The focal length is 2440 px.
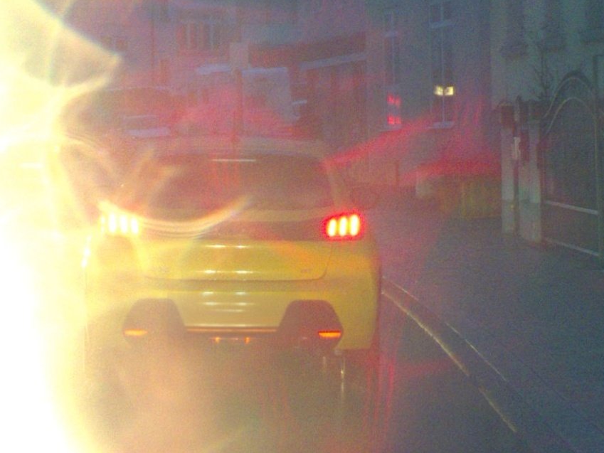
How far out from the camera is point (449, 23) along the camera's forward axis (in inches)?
1845

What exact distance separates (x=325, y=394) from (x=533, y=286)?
8.13 m

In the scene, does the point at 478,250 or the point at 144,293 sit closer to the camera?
the point at 144,293

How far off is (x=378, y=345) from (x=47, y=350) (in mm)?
1782

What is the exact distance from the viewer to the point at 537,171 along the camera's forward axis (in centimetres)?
2934

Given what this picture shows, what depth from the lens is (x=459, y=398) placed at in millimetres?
13254

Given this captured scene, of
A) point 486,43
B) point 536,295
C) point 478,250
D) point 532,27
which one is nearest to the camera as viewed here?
point 536,295

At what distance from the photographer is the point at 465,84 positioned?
1811 inches

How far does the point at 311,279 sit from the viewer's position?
43.0 feet

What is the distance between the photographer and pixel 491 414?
13170 millimetres

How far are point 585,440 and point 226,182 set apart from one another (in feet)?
8.84

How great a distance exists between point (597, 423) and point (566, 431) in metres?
0.27

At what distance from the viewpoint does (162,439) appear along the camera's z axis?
1303 cm

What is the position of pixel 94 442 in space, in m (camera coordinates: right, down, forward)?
(-1.10, 1.14, 12.97)

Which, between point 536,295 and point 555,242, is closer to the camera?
point 536,295

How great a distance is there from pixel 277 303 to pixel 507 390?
1.46 metres

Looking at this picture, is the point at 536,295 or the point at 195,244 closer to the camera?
the point at 195,244

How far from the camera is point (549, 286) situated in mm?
20926

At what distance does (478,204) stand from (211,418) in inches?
815

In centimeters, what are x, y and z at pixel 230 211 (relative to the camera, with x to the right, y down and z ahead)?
(-39, -8, 1312)

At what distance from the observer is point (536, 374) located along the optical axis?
1460 centimetres

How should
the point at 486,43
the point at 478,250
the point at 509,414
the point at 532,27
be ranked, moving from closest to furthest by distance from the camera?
the point at 509,414 → the point at 478,250 → the point at 532,27 → the point at 486,43

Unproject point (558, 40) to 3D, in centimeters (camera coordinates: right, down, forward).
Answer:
(360, -259, 3418)
